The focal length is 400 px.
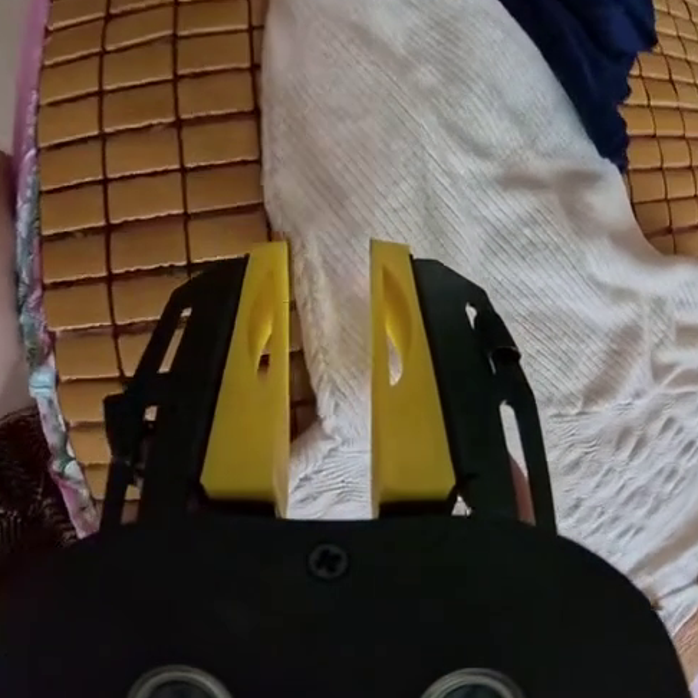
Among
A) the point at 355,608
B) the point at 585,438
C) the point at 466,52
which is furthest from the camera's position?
the point at 585,438

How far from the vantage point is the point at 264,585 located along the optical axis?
5.0cm

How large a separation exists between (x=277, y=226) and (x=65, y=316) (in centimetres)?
12.3

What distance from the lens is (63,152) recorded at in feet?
0.522

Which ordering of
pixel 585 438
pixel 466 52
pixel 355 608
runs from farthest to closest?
pixel 585 438 > pixel 466 52 > pixel 355 608

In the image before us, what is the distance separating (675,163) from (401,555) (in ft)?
1.028

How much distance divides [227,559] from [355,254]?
134 mm

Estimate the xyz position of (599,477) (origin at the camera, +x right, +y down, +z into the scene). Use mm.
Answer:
(168, 95, 245)

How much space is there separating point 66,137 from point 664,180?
1.222 feet

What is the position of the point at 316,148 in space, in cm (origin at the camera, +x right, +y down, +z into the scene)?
(-1.5, -9.1, 16.9)

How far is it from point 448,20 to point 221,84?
119mm

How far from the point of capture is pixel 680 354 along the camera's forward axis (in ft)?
0.766

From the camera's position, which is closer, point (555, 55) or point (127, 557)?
point (127, 557)

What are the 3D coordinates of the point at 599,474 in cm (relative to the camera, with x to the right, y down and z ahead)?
(16.7, 9.3, 24.4)

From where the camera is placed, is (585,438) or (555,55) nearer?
(555,55)

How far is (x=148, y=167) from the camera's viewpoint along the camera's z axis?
0.549ft

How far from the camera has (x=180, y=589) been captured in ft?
0.159

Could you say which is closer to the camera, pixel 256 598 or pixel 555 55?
pixel 256 598

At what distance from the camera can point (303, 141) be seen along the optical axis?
0.168 m

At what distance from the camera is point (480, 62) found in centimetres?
15.2

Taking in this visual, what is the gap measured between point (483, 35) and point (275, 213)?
0.444 ft

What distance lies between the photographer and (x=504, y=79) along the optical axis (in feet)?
0.514

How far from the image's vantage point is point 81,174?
0.163 meters
